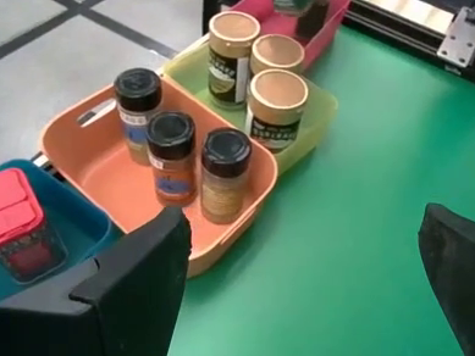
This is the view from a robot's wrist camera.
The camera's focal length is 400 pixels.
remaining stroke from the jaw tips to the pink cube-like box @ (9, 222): 173 millimeters.
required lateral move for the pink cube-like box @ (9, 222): Left.
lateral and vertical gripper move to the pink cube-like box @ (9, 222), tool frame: Left: 212 millimeters / down: 97 millimeters.
